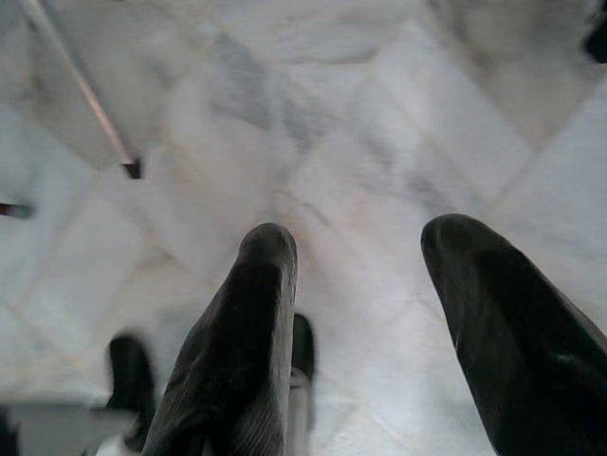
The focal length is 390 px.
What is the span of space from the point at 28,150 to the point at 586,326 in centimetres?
91.1

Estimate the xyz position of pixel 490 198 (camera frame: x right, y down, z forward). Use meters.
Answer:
(0.310, -0.042, 0.625)

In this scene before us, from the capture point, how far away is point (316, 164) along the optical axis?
25.54 inches

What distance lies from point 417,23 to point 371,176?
288mm

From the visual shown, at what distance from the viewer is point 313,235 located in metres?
0.639

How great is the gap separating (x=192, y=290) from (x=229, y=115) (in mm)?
310

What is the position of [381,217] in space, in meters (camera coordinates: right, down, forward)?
(0.131, -0.011, 0.633)

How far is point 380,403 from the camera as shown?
606 millimetres

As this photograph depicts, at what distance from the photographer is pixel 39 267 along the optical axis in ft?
2.207

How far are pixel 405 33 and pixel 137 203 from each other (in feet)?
1.822

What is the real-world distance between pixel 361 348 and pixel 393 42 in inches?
20.63

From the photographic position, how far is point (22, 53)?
81.2 centimetres

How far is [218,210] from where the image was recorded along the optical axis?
0.653 m

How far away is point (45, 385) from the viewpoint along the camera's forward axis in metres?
0.650

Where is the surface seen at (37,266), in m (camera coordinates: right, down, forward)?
(-0.472, 0.076, 0.673)

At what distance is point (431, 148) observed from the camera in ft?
2.092

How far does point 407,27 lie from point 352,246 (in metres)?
0.398

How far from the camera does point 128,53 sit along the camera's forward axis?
762 mm
